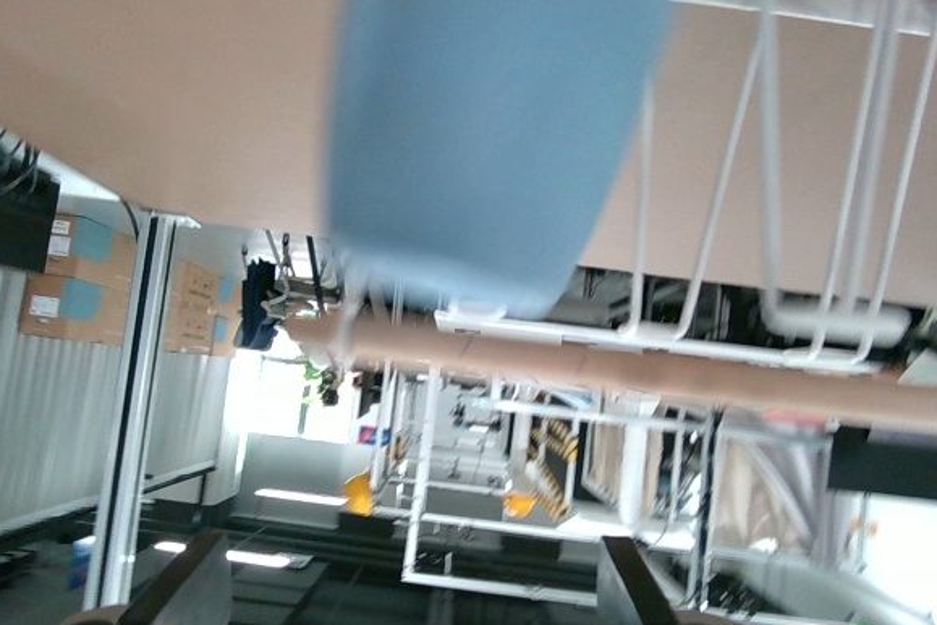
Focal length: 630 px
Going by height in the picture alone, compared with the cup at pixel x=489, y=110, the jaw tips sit lower.
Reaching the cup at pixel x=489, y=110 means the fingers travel 1 inch to the right, 4 inches up and 1 inch back.
